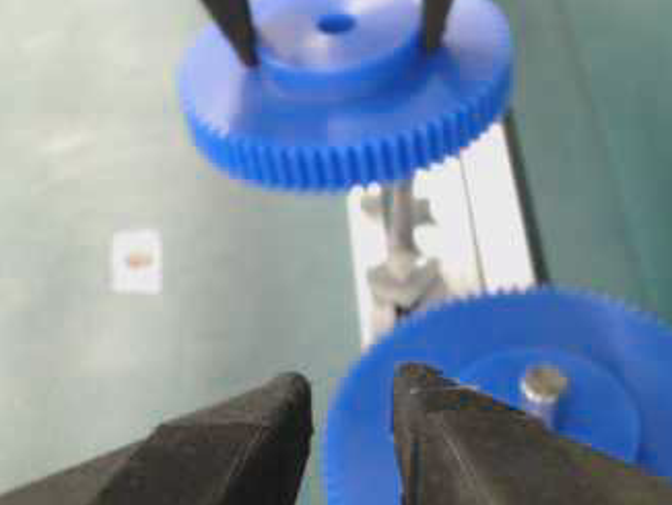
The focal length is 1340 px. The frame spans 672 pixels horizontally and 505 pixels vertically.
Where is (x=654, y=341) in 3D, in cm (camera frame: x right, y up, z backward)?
(9.4, -2.6, -39.2)

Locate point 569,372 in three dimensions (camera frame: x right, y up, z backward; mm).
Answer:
(66, -34, -377)

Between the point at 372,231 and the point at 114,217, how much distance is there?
0.11 m

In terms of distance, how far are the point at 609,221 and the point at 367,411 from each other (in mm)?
166

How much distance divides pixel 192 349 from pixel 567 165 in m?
0.17

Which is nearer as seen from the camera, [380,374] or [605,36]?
[380,374]

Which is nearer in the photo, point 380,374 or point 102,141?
point 380,374

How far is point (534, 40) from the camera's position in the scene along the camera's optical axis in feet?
1.91

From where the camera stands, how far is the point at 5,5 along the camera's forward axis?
0.62 metres

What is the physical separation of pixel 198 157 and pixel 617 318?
20.9 centimetres

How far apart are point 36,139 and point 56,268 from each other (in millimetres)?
76

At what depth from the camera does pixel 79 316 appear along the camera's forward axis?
487mm

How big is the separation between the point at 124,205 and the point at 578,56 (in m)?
0.20

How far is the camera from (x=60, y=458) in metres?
0.44

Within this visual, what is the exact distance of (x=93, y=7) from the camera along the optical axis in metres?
0.61

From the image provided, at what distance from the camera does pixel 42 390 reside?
465mm

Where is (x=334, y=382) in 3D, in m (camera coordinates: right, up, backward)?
(0.000, -0.045, -0.459)

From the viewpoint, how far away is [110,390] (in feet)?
1.52

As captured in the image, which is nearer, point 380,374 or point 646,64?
point 380,374

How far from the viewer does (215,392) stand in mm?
460

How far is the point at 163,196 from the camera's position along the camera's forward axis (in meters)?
0.53
